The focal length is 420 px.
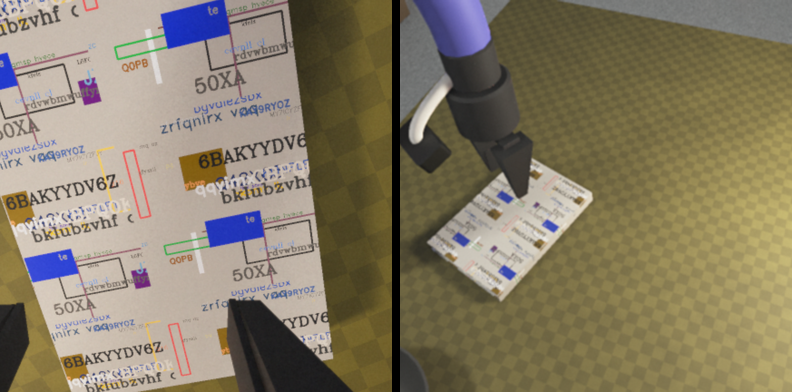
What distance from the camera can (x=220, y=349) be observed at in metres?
0.228

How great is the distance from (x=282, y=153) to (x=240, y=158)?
0.063 ft

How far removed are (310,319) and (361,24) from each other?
5.77 inches

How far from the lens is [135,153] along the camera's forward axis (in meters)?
0.194

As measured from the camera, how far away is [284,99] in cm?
19.0

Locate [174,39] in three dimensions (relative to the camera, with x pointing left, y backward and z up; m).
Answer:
(0.009, -0.180, 0.067)

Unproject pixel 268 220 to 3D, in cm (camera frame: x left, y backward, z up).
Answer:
(-3.5, -20.7, -1.2)

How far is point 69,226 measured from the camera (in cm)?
20.3

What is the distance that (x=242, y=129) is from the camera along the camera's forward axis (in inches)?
7.59

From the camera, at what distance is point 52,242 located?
0.673 feet

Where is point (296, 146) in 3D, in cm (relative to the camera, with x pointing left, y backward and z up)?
(-4.5, -19.6, 2.3)

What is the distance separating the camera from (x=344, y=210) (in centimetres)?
22.8

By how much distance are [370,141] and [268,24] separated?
8.1 centimetres

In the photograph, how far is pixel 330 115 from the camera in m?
0.213

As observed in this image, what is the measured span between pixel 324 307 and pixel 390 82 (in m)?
0.116

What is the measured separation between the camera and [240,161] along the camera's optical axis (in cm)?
19.7
